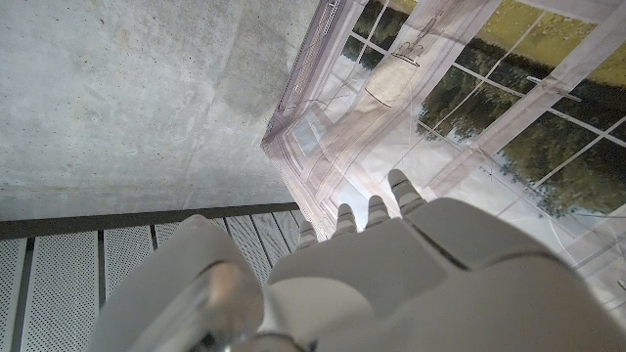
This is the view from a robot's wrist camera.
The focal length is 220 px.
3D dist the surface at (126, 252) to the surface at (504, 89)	1.493 meters.
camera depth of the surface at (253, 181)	1.478 meters.
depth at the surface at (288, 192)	1.783 meters.
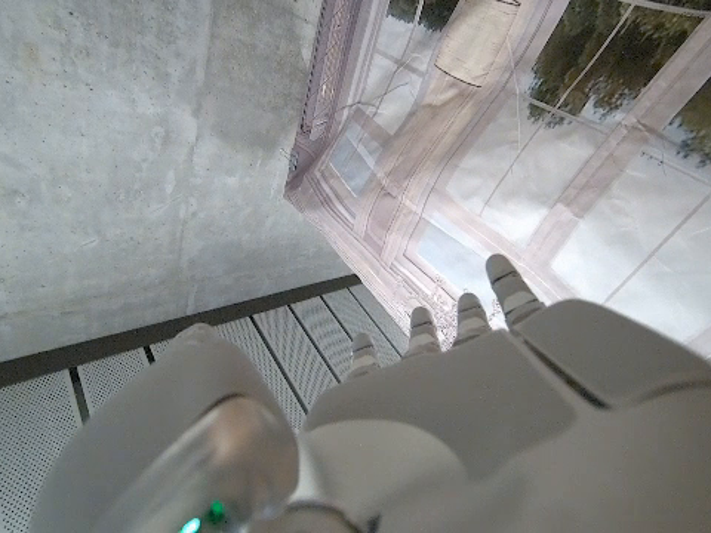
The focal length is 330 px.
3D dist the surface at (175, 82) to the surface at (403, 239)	0.660 meters.
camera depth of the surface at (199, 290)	1.303 meters.
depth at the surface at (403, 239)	0.631 meters.
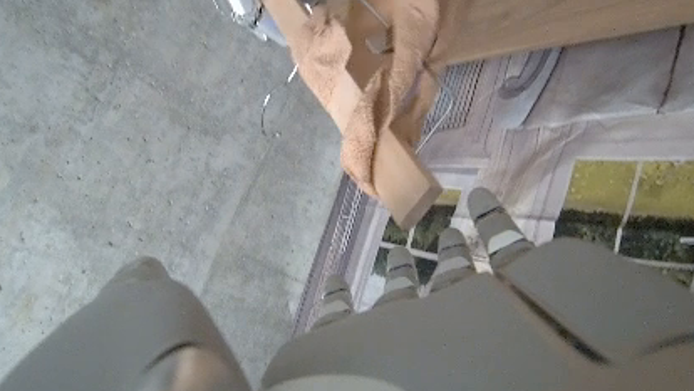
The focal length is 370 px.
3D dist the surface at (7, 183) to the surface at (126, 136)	0.213 meters.
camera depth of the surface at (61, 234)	0.714 meters.
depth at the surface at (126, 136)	0.764 meters.
